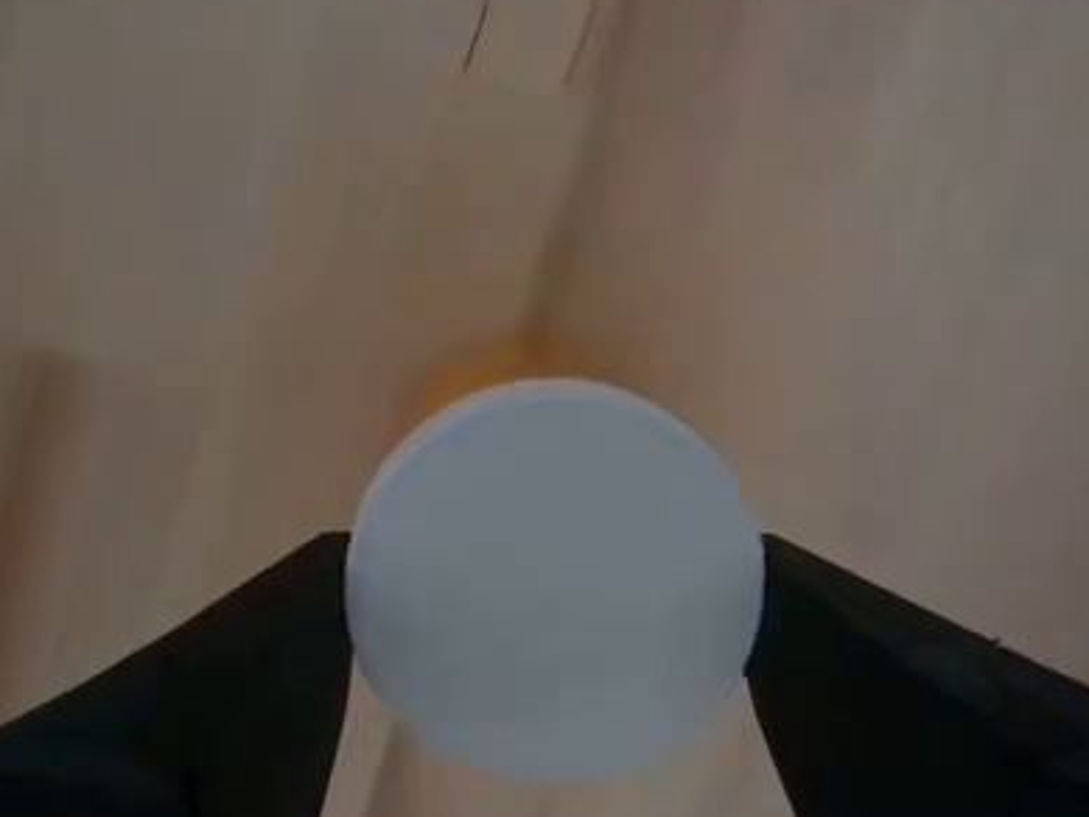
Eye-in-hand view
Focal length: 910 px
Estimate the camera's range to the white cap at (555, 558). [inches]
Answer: 3.8 inches
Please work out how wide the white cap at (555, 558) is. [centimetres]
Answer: 4.4 centimetres
